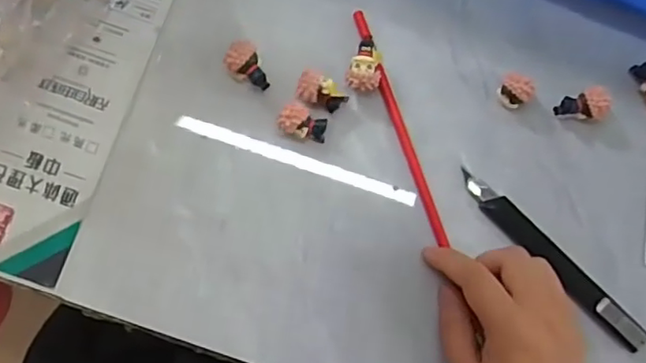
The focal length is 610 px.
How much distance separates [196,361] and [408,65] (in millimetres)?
230

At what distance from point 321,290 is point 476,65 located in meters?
0.170

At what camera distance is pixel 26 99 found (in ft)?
1.197

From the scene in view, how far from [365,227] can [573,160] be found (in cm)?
13.5

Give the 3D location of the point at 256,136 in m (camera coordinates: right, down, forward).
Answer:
(-0.040, -0.027, 0.370)

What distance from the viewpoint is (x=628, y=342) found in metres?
0.347

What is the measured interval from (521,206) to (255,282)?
165mm

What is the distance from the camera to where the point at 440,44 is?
381mm

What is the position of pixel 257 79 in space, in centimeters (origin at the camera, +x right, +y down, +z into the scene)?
(-3.9, -6.1, 36.0)

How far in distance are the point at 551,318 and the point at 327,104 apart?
172mm

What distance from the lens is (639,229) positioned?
14.37 inches

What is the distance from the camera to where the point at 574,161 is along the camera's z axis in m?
0.373

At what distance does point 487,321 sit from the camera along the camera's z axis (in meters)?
0.317

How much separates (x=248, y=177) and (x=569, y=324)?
0.196m

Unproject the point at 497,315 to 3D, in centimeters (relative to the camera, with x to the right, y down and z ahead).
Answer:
(9.1, 7.0, 31.5)

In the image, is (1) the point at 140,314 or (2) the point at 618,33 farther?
(2) the point at 618,33

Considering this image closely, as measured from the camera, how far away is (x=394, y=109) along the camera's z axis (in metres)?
0.368

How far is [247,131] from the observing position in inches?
14.55

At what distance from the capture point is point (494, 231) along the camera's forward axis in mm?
355
